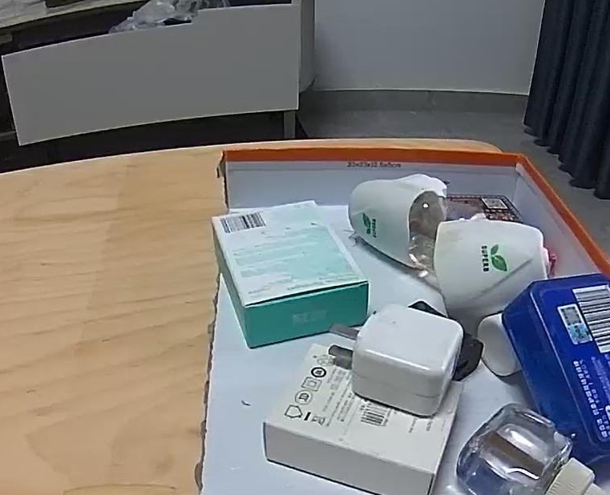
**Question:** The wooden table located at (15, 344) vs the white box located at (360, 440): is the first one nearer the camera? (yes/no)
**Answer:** no

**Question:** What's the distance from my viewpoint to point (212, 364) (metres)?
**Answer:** Around 0.311 m.

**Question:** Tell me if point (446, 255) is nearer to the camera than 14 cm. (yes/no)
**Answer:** no

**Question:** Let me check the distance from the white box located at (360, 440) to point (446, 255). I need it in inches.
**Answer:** Around 4.5 in, point to point.

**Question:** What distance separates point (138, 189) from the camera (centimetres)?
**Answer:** Looks like 49.5 cm.

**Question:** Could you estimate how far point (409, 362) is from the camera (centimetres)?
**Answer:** Roughly 23.6 cm.

